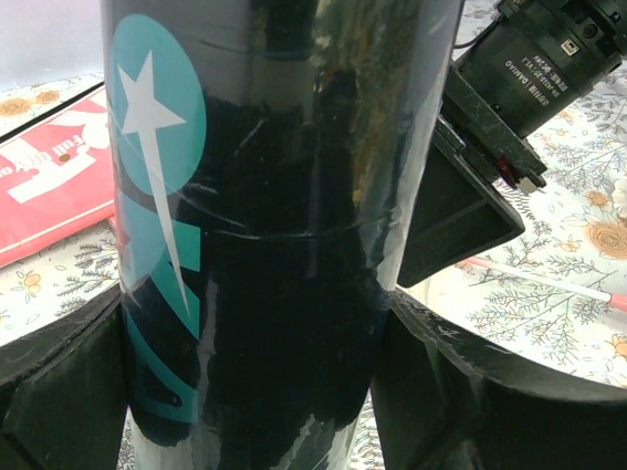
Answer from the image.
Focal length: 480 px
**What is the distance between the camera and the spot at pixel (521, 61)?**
23.7 centimeters.

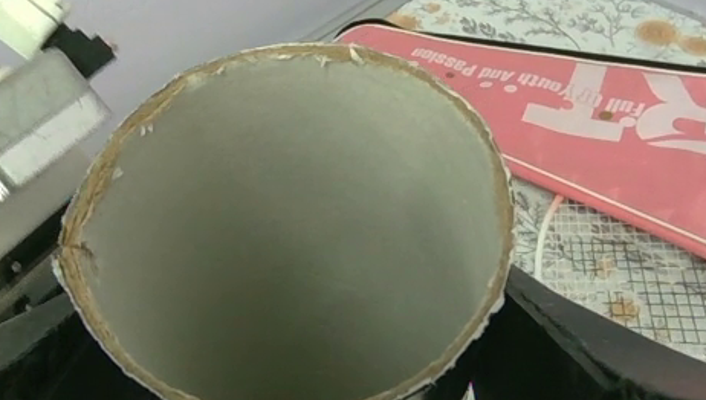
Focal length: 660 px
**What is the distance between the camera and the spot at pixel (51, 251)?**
19.6 centimeters.

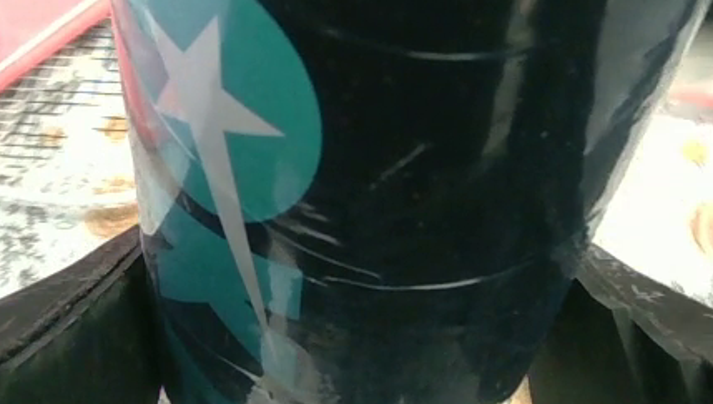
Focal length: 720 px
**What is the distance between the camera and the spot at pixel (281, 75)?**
6.5 centimeters.

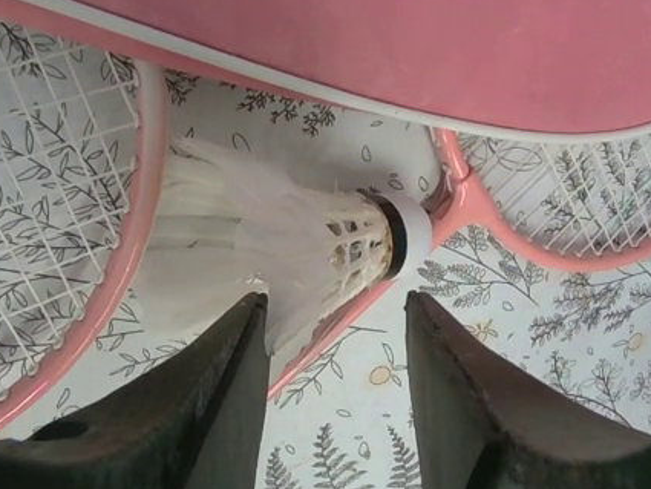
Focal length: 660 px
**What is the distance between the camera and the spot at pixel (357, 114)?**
19.7 centimeters.

